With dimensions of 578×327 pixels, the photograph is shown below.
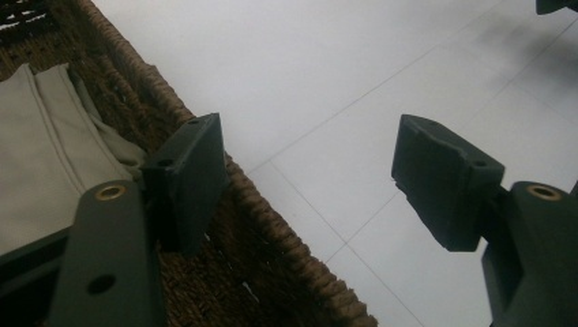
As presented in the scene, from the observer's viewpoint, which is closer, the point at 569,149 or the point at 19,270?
the point at 19,270

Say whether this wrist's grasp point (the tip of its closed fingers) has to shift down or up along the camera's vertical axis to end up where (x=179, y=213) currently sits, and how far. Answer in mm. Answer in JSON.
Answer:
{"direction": "down", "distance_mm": 18}

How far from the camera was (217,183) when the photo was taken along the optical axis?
10.4 cm

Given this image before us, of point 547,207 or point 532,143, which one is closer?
point 547,207

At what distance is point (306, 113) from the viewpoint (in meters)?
0.285

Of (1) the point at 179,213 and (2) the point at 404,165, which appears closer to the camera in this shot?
(1) the point at 179,213

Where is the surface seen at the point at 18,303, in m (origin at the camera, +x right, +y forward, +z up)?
(-0.056, 0.061, -0.029)

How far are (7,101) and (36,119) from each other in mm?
34

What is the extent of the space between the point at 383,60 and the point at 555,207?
309 millimetres

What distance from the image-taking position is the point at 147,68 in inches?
5.41

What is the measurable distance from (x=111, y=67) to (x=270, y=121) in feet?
0.441

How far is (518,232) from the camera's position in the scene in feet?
0.205

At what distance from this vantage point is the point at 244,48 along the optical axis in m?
0.321

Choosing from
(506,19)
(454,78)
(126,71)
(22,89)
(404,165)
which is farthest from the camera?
(506,19)

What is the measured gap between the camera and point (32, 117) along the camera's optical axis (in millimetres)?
198

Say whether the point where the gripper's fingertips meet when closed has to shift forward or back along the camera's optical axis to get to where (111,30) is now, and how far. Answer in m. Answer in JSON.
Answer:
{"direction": "forward", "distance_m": 0.042}

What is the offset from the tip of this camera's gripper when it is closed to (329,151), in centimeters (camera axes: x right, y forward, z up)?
(3.1, 15.7, 0.6)

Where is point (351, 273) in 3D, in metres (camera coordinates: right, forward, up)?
(0.044, 0.212, -0.079)

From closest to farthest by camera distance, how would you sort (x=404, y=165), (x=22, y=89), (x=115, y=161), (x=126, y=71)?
(x=404, y=165) < (x=126, y=71) < (x=115, y=161) < (x=22, y=89)

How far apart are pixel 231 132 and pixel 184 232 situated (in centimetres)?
18.8

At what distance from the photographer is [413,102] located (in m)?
0.312

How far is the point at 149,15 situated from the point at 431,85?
32.6cm

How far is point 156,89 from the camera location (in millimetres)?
131

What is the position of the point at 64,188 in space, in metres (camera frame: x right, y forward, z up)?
(-0.132, 0.173, -0.015)

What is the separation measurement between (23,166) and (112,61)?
88 millimetres

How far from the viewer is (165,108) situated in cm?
13.0

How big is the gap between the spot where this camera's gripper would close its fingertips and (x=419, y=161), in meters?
0.040
